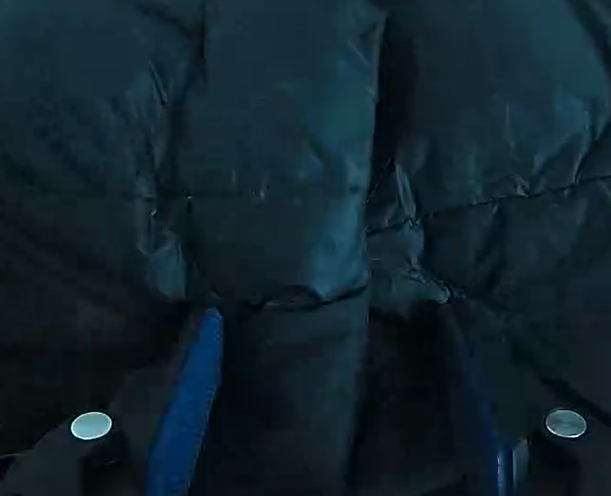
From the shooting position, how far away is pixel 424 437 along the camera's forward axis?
0.324 feet

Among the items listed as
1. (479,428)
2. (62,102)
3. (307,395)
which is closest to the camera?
(479,428)

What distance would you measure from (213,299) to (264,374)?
0.058 feet

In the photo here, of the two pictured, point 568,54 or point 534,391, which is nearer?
point 534,391

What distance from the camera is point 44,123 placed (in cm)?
12.1

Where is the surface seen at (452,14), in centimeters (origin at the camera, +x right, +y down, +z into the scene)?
(3.4, -5.3, 11.7)

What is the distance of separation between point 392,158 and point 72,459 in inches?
3.19

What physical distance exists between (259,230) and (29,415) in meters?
0.061

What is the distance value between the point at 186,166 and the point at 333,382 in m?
0.053

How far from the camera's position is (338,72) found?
115mm

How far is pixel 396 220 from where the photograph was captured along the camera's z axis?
10.8cm

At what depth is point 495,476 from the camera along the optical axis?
7.0 centimetres

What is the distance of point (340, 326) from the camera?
101 millimetres

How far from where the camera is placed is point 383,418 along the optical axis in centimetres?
10.1

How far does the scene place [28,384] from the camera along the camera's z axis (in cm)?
10.2

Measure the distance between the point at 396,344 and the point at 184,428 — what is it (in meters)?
0.043

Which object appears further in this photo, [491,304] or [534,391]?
[491,304]

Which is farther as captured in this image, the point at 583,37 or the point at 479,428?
the point at 583,37

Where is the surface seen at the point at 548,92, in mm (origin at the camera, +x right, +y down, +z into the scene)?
(52, -33, 108)

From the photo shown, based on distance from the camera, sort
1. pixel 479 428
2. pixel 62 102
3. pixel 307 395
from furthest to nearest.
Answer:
pixel 62 102, pixel 307 395, pixel 479 428

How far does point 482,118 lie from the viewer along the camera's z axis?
0.109 meters

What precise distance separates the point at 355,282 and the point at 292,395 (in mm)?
24

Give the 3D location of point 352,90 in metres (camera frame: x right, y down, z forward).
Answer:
(0.010, -0.033, 0.114)
